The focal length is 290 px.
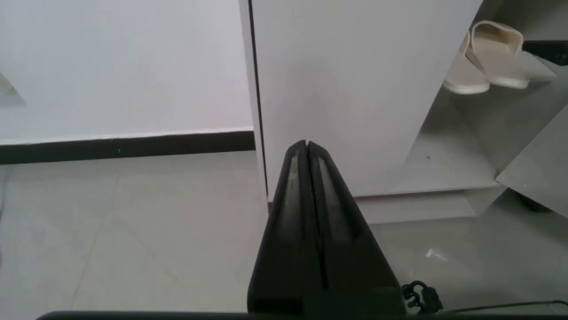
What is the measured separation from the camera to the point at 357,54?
0.931ft

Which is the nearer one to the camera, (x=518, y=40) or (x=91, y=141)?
(x=518, y=40)

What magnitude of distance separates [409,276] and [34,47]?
30.93 inches

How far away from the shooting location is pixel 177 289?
0.520 meters

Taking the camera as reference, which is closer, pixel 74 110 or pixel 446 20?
pixel 446 20

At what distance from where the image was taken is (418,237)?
1.907ft

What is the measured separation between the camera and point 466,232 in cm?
59.0

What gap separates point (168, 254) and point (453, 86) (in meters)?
0.552

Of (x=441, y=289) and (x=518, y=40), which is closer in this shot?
(x=518, y=40)

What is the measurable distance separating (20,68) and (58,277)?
390mm

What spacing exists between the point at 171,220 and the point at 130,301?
160 millimetres

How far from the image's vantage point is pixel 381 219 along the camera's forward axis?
0.592 metres

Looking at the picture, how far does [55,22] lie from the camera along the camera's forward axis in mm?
467

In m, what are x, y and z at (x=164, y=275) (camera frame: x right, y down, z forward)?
(-0.216, 0.206, 0.535)

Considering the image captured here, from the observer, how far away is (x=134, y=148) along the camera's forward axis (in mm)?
670

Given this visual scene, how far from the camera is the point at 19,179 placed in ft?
2.157

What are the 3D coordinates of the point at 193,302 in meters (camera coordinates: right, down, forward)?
(-0.155, 0.244, 0.506)

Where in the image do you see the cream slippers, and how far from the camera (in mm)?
(488, 58), 403 mm

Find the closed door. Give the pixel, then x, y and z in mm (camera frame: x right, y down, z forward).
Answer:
(356,80), at (80, -89, 306)
